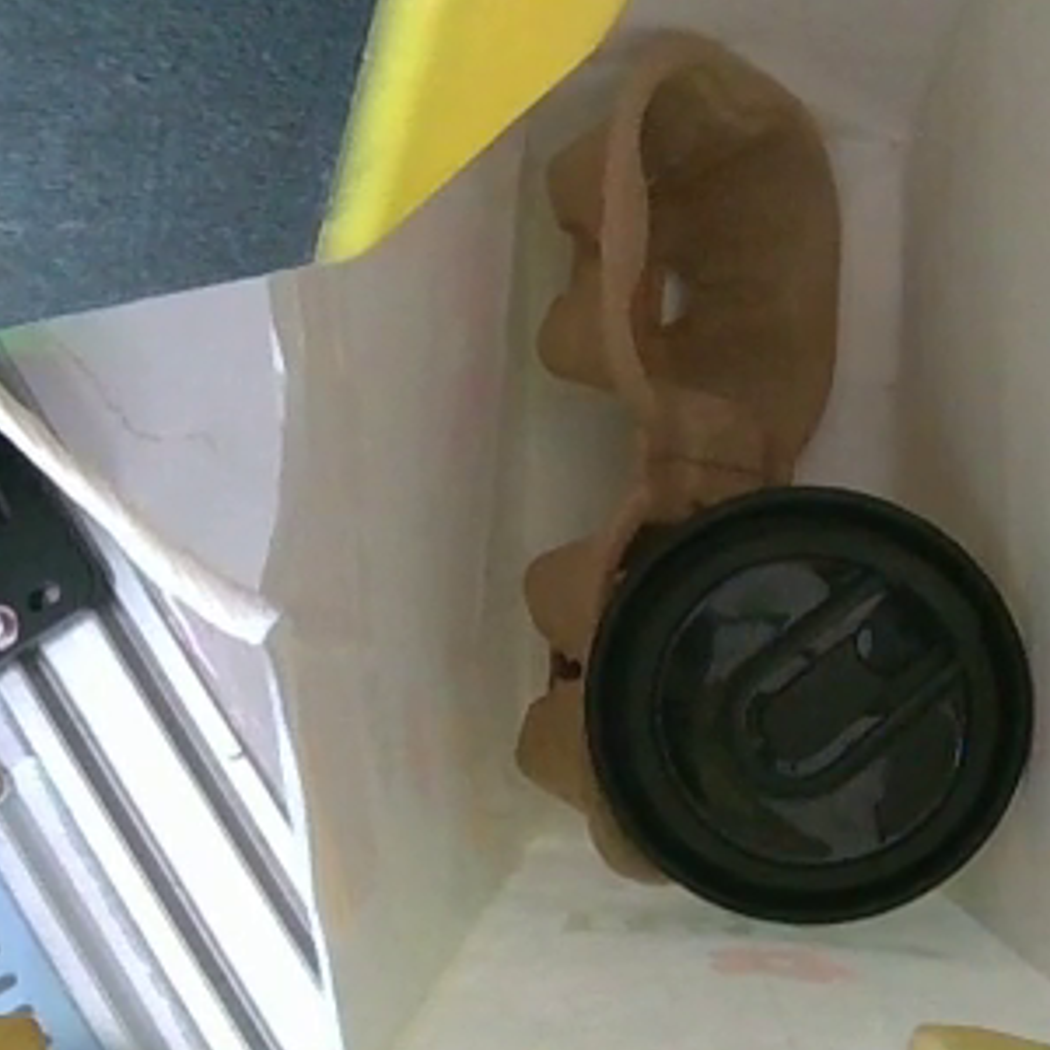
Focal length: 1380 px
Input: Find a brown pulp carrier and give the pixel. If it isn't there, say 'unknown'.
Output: 694,250
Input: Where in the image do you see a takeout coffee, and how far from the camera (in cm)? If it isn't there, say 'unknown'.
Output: 810,705, 27 cm
